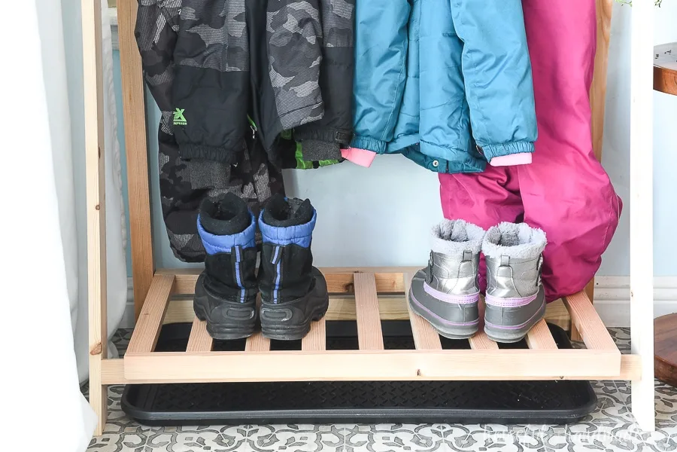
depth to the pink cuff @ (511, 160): 1.7 metres
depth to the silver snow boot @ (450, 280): 1.7 metres
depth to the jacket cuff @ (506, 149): 1.7 metres
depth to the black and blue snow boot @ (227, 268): 1.7 metres
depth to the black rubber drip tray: 1.8 metres
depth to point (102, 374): 1.7 metres
